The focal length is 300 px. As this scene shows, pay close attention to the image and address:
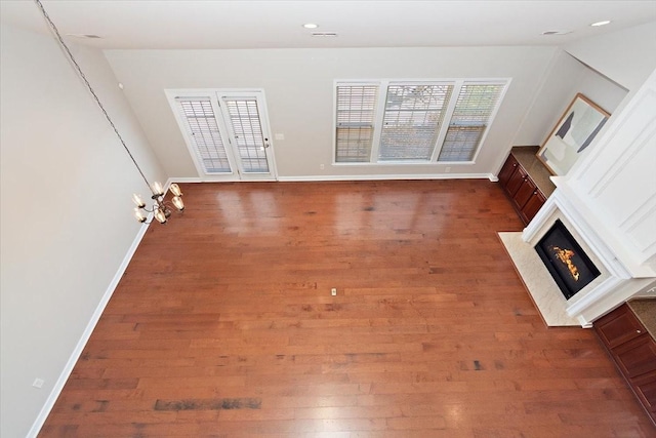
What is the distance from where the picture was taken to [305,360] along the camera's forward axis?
370 centimetres

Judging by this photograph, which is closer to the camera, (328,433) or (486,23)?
(486,23)

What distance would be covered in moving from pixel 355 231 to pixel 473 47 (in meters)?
3.30

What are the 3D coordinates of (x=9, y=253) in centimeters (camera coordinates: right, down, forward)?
(-320, 35, 298)

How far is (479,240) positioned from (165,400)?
499 centimetres

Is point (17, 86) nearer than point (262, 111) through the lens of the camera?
Yes

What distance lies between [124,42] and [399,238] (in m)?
4.74

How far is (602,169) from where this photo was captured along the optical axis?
347cm

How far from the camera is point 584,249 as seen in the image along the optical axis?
376cm

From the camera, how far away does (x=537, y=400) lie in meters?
3.36

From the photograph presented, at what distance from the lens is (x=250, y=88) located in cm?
479

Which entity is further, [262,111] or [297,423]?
[262,111]

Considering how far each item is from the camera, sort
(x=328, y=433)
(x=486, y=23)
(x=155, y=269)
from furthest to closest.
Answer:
(x=155, y=269) > (x=328, y=433) > (x=486, y=23)

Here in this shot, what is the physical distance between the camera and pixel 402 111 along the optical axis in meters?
5.16

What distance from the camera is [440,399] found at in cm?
340

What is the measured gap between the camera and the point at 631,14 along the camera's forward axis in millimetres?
2646

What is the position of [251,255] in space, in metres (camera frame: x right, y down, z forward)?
(-1.25, 0.60, 4.84)

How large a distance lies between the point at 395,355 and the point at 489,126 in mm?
4229

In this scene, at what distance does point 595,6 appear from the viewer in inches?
89.7

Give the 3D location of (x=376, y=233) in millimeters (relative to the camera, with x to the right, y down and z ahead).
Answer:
(844, 249, 5133)

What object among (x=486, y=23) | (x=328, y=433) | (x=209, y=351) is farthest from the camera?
(x=209, y=351)

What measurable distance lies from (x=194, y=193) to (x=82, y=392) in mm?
3520

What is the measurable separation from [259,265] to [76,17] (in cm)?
345
